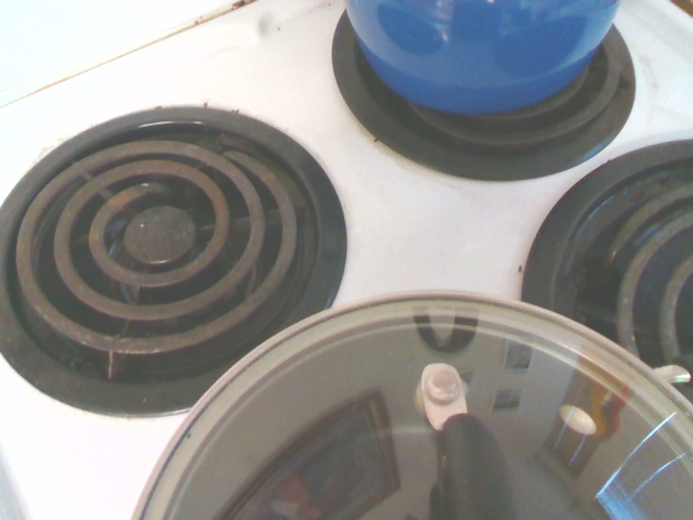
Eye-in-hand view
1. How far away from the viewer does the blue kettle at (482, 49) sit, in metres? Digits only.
0.331
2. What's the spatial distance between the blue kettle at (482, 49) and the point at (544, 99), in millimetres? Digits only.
55
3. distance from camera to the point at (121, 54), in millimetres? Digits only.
406
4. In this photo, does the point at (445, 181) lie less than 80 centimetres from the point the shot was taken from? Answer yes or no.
yes
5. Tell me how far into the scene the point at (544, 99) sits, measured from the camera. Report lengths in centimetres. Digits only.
36.4
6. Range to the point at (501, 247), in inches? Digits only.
13.5
